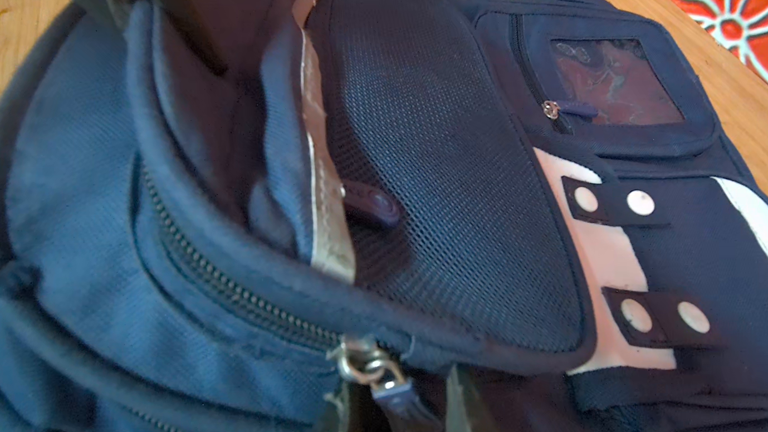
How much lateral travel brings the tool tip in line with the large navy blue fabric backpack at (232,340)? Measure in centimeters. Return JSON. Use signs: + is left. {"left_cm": 3.6}
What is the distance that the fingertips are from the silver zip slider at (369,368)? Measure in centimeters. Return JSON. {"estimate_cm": 1.7}
